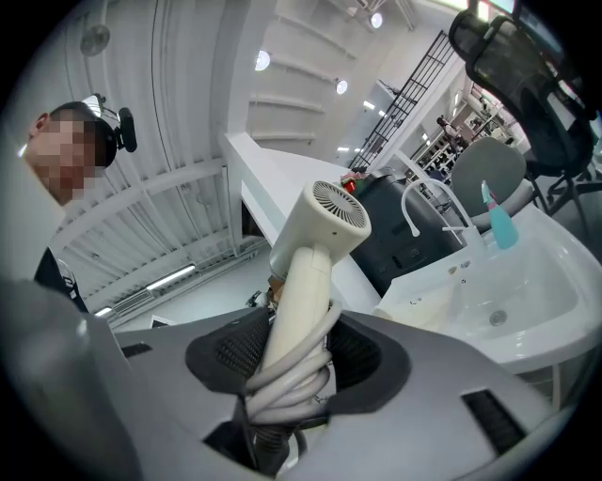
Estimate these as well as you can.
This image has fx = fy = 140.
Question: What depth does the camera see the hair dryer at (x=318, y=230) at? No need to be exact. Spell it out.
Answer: Ten centimetres.

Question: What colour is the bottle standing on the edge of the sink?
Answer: The bottle is light blue-green.

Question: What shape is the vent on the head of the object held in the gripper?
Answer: The vent is round.

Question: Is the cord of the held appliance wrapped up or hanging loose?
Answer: The cord is wrapped in loops around the handle.

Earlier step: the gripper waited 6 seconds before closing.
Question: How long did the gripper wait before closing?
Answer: 6 seconds

